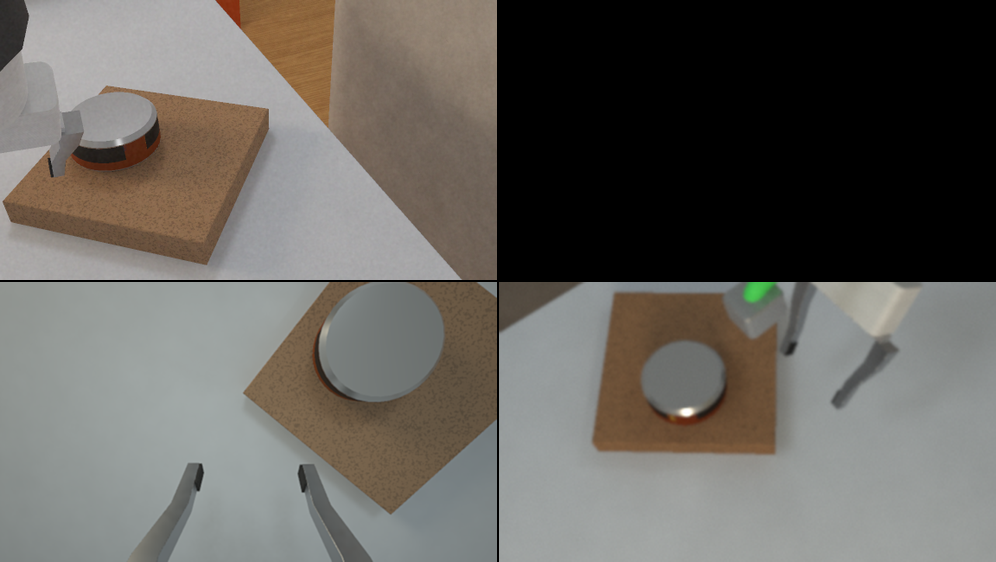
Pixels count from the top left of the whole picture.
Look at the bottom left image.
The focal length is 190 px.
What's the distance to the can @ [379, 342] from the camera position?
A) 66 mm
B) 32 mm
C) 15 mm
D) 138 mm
D

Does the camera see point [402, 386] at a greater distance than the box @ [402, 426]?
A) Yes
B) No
B

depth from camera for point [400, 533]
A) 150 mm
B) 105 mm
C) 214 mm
C

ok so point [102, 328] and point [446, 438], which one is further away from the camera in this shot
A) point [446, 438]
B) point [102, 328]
B

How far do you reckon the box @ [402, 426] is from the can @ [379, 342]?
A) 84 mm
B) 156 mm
A

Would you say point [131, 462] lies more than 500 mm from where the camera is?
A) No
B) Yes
A

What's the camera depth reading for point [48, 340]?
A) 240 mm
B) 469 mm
A

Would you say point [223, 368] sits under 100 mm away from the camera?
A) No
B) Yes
A

